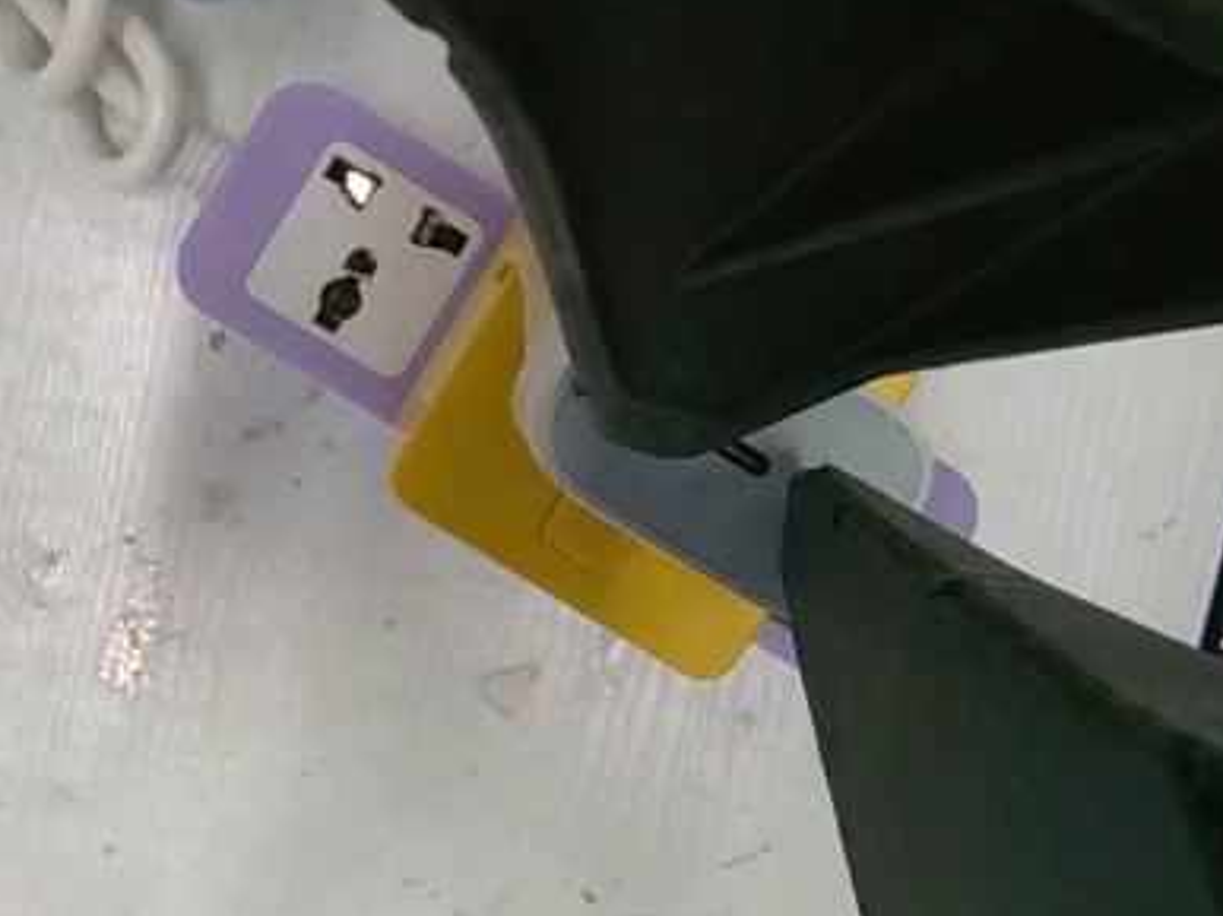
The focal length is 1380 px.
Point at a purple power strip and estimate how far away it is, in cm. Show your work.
Pixel: (312, 122)
Opposite edges: (275, 353), (407, 133)
Size in pixels = sqrt((407 - 275)**2 + (353 - 133)**2) = 257 px
Real size ~ 4.8 cm
Depth = focal length * real size / size in pixels = 1380 * 4.8 / 257 = 25.8 cm
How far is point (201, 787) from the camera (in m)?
0.289
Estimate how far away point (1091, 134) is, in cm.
8.4
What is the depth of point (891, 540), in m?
0.117
